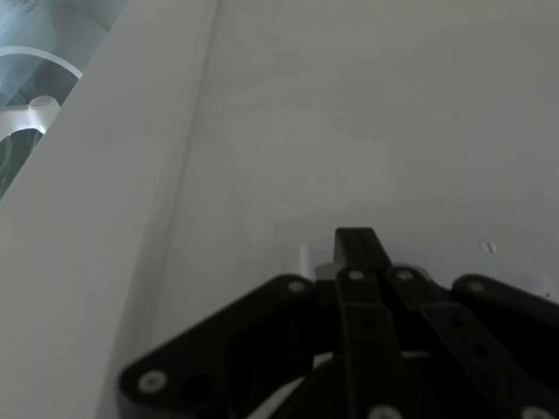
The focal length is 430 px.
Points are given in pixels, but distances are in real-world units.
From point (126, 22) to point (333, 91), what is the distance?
0.193 m

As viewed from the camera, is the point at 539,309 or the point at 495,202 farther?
the point at 495,202

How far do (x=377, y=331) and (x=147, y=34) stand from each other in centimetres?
32.5

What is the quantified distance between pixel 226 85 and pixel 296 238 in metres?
0.147

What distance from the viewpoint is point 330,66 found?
31.3cm

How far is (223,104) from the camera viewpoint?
0.280 metres

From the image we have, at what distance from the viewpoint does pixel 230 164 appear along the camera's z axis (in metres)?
0.238

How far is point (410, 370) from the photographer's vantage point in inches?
3.46

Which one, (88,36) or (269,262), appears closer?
(269,262)

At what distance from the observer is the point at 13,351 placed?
151 millimetres

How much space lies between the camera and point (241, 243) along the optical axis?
0.648 feet

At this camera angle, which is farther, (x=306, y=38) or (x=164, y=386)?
(x=306, y=38)

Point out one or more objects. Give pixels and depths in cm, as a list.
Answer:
- screw (487,247): 19.1 cm
- pale plate (523,259): 18.5 cm

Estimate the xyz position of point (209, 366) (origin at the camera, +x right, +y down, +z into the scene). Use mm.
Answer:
(-15, 33, 89)

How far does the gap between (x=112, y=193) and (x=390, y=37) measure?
0.253 meters

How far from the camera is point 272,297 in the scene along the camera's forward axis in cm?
11.4

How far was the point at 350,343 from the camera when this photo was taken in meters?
0.090

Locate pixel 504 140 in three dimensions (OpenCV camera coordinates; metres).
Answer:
(0.128, -0.039, 0.244)
